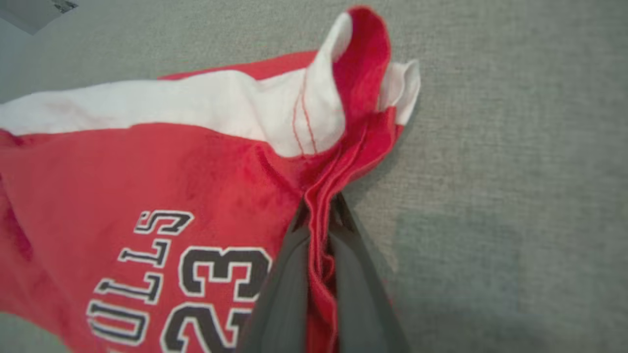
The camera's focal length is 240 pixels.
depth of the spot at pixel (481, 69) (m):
0.098
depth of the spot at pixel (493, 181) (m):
0.086
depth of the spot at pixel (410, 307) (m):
0.084
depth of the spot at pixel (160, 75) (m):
0.158
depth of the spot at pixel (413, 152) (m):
0.097
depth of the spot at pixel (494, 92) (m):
0.094
